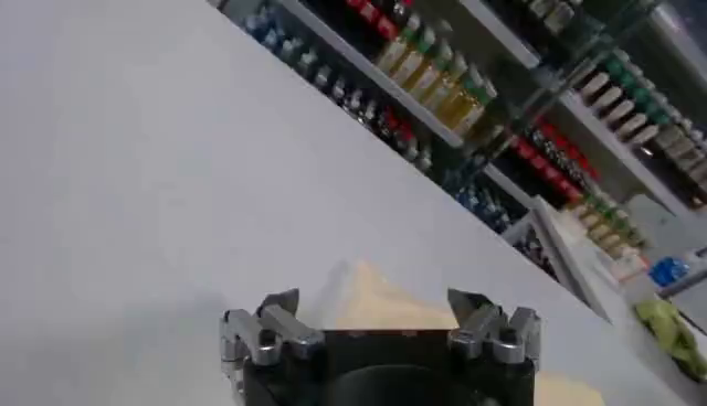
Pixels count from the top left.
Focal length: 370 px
0.2 meters: is pixel x=90, y=68 farther than that from the camera? Return a boolean. true
How far does the camera sit from pixel x=182, y=15? Its depth is about 0.444 meters.
Quick one: depth of pixel x=141, y=243? Around 0.218 meters.
what depth is pixel x=170, y=118 at 0.308 meters or so.
